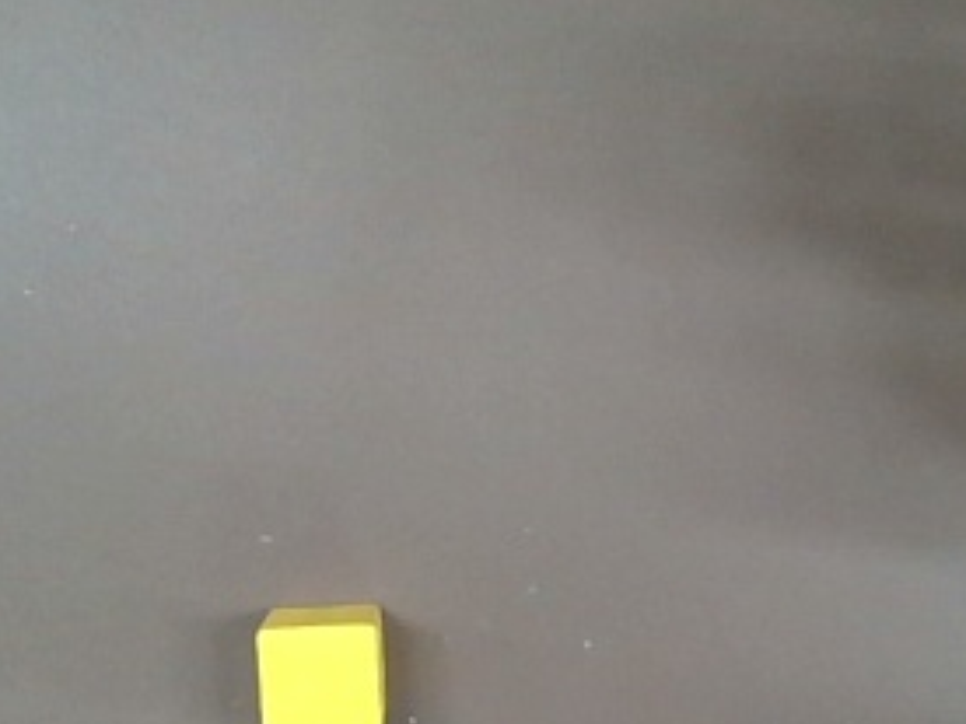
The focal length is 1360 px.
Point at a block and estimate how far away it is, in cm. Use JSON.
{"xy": [316, 652], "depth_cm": 55.8}
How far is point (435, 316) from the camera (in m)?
0.601
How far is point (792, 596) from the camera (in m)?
0.615
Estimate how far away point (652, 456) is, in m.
0.608
